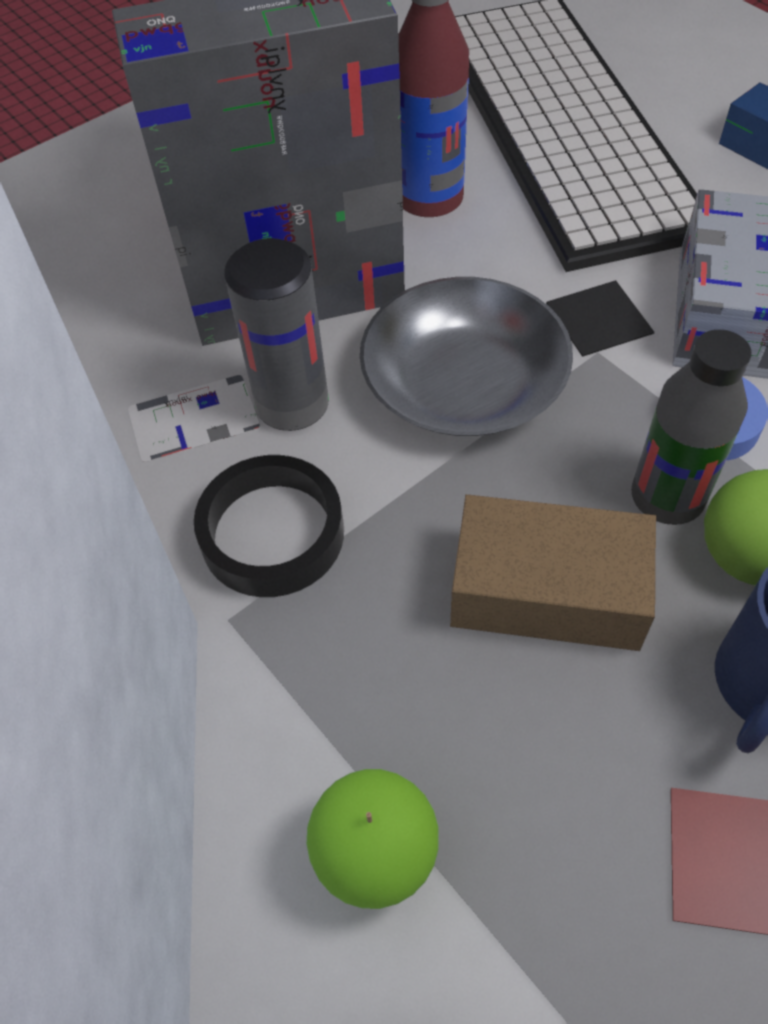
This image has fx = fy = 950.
**From this vantage point, how far off is the keyboard near (x=573, y=137) in centimetres? Digits only.**
81.8

**From where this photo was taken, how far away is pixel (x=144, y=970) in centimetres? Digits only.**
40.3

**What's the depth of the card near (x=192, y=418) in this frame in centimetres? Digits only.**
68.5

**What's the range from the camera to the box near (x=273, y=140) in centimetres? Digits only.**
59.6

**Measure pixel (x=144, y=970) to the card near (x=192, y=418), straight line. Give it in centimetres. Digits only.**
38.6

**Compute the depth of pixel (x=557, y=273) in camera coordinates. Give it in centimetres. Digits only.**
75.3

**Along the optical axis, what's the offset from pixel (x=699, y=744) to pixel (x=369, y=228) in centimetres? Digits only.**
13.2

**Depth check: is pixel (x=446, y=49) in front of pixel (x=646, y=18) from the camera's point of view?**
yes

